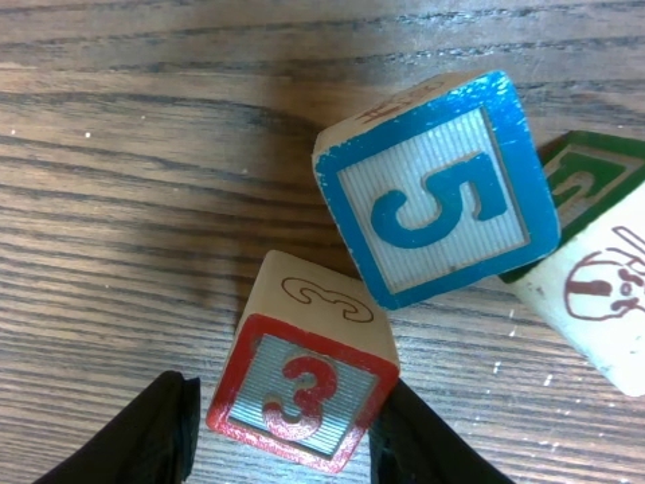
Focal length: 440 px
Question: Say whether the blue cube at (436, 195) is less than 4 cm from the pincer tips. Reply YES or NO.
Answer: NO.

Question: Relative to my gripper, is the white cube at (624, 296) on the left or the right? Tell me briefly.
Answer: Confirmed: right.

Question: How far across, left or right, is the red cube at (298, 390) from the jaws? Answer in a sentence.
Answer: It's 0.7 cm to the right.

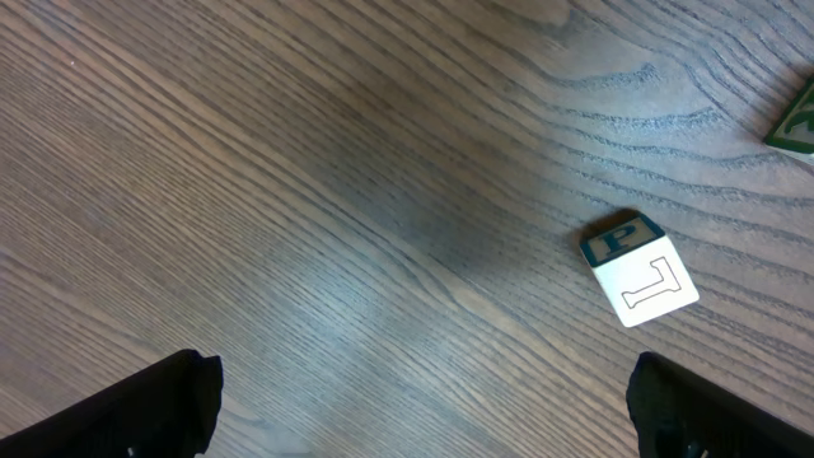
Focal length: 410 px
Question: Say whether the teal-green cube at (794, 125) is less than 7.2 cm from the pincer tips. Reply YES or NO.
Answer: NO.

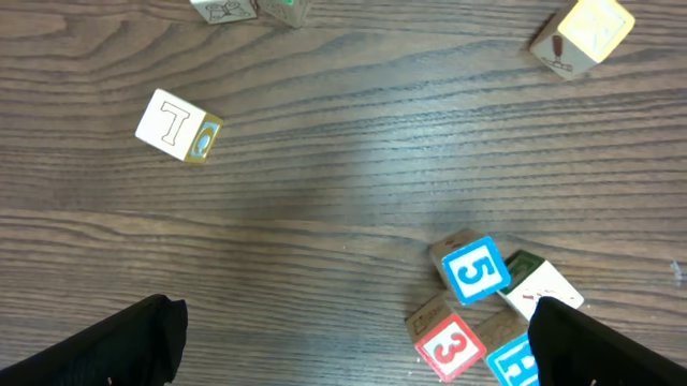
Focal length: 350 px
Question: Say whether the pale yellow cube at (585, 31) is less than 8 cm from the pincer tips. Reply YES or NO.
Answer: NO.

